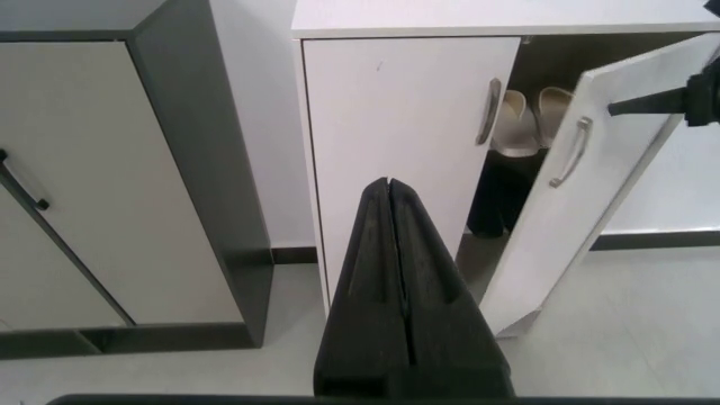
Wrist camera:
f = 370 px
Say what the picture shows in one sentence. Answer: The picture shows black gripper fingers in front of a white cabinet with one door open and shoes inside, next to a grey-framed cabinet.
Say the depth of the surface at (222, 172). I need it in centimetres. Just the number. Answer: 66.4
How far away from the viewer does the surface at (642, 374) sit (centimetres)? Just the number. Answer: 90.7
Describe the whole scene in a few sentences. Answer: A white cabinet stands against a pale wall with its right door open, showing light-coloured shoes on a shelf and something dark below. To the left is another cabinet with pale doors and a dark grey frame. Black gripper fingers reach in from the bottom, and another dark gripper-like part is by the open door.
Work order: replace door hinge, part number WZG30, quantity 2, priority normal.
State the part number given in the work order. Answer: The part number is WZG30.
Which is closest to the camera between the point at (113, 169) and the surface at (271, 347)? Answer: point at (113, 169)
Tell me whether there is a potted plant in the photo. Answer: No, there isn't.
